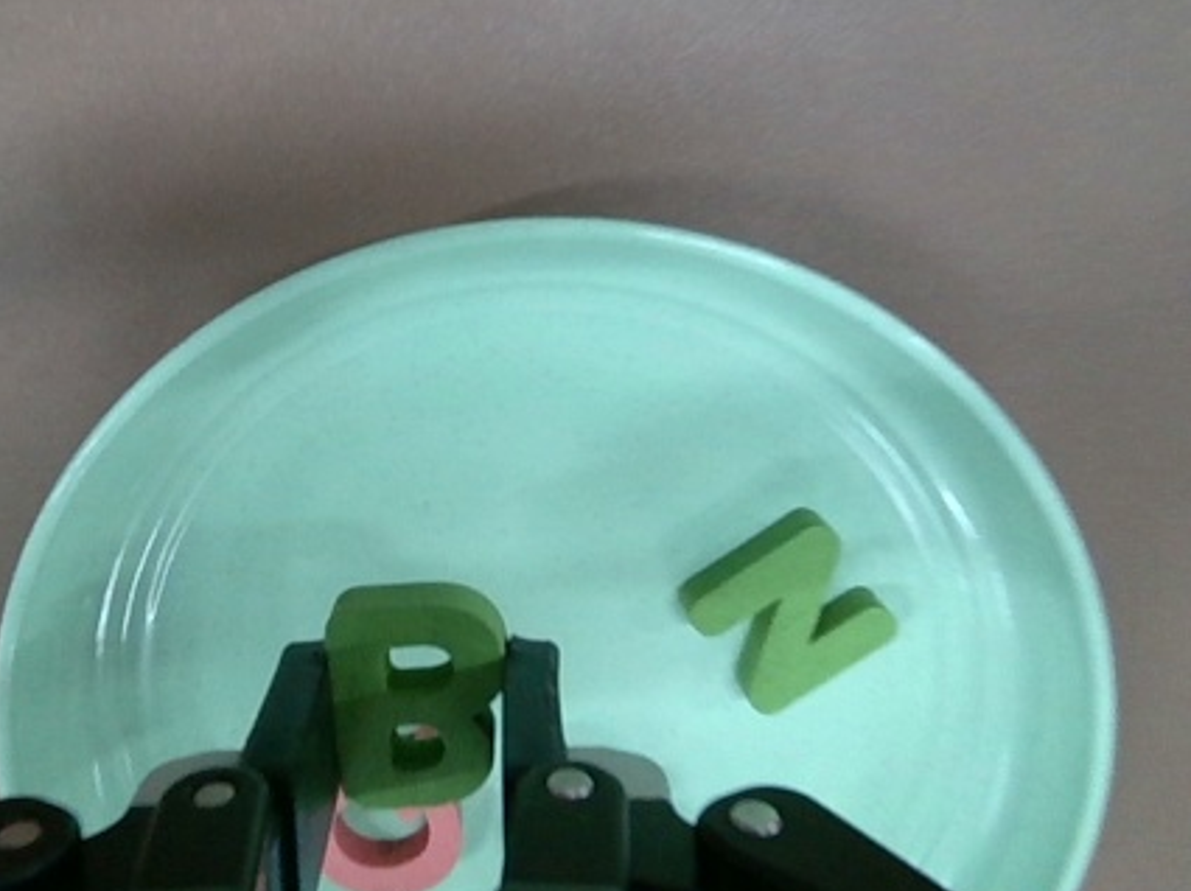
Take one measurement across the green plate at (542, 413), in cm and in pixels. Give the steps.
Physical size ≈ 17.6 cm
Edge pixels: (57, 488), (1103, 617)
Size in the image = √((1103 − 57)² + (617 − 488)²) = 1054 px
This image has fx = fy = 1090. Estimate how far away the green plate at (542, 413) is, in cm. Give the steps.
Depth = focal length × physical size ÷ size in the image = 1090 × 17.6 ÷ 1054 = 18.2 cm
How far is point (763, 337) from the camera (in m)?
0.189
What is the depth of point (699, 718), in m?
0.213
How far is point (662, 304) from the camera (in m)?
0.189
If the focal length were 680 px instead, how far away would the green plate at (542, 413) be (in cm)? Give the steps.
Depth = focal length × physical size ÷ size in the image = 680 × 17.6 ÷ 1054 = 11.4 cm
